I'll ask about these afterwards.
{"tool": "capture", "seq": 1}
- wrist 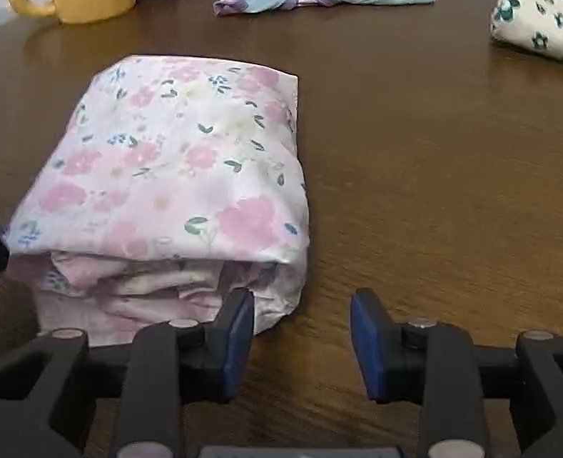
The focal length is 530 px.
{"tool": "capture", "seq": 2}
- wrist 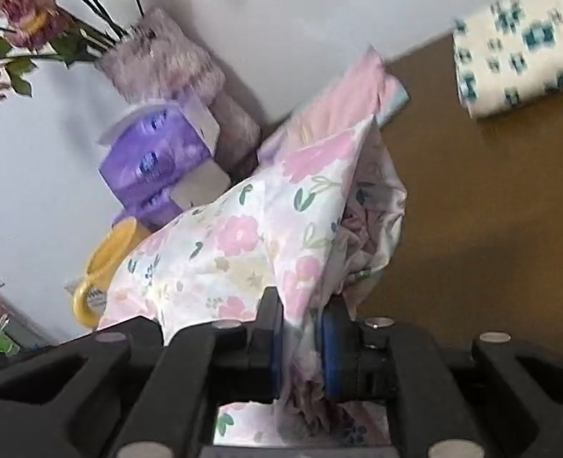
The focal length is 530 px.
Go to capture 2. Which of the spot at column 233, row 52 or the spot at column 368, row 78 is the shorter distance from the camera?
the spot at column 368, row 78

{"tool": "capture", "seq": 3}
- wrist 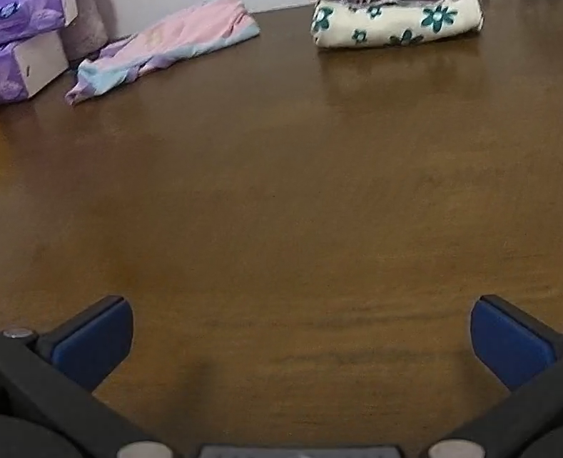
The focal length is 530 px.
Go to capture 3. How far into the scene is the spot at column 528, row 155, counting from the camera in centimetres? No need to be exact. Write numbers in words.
thirty centimetres

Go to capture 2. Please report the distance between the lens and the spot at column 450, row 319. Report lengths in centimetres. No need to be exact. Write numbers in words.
thirty-three centimetres

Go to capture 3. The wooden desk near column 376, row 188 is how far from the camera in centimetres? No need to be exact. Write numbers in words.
thirty centimetres

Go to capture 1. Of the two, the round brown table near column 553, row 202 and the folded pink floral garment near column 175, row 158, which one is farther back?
the round brown table

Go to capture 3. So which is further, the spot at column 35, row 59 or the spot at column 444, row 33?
the spot at column 35, row 59

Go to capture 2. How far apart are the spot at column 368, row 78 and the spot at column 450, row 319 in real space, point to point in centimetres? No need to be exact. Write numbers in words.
thirty-five centimetres

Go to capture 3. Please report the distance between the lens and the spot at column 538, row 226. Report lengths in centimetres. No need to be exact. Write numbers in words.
twenty-five centimetres

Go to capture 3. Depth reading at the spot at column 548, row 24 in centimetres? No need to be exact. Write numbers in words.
forty-seven centimetres

